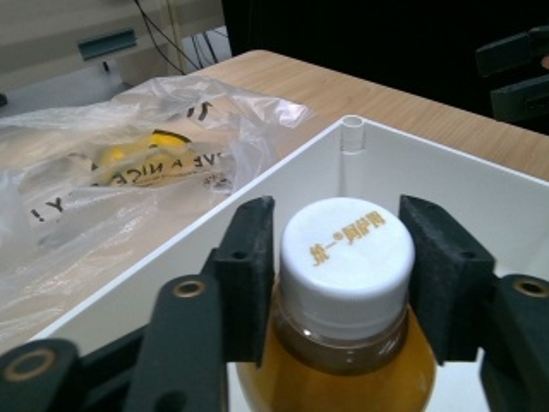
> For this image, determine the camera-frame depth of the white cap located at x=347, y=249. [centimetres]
Around 8.1 centimetres.
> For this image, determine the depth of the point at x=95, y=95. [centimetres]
Around 190.2 centimetres.
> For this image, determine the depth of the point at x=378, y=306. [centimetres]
Around 7.5 centimetres.
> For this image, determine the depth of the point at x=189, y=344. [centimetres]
Around 5.7 centimetres.
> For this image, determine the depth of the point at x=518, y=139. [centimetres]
Around 41.3 centimetres.
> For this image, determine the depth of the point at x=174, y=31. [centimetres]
Around 154.2 centimetres.
